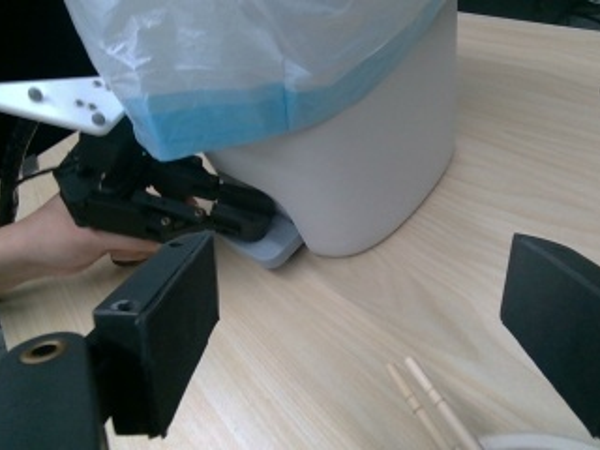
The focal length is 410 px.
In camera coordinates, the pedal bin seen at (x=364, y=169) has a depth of 24.9 cm.
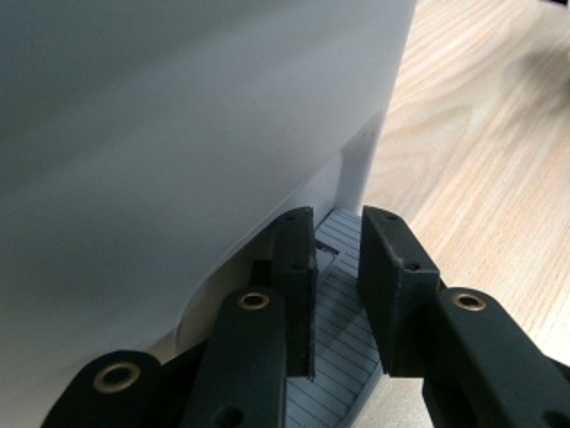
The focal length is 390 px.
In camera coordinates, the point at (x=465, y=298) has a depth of 6.4 cm.
